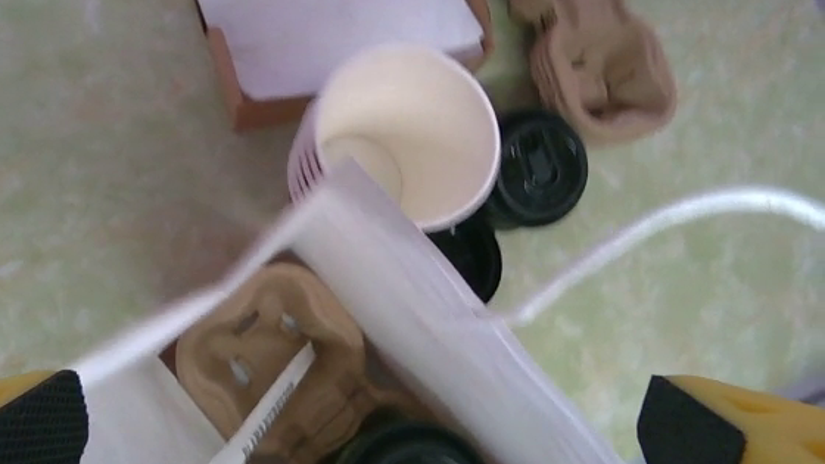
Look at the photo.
**From the camera's perspective, should a hand pushing the white paper strip sideways toward the gripper start on its right or left side?**
left

**Suppose someone pokes the white paper strip so it slides left in the picture; does it go toward the centre or away from the centre of the frame?**
away from the centre

**If the brown carrier slid straight toward the gripper, which way would it move across this image, left or right?**
right

**If the white paper strip were picked up and set down right beside the brown carrier, would it have moved mostly away from the camera or toward the camera?**
away from the camera

**From the wrist camera's view, if the gripper slides right, is it moving away from or toward the brown carrier?**
away from

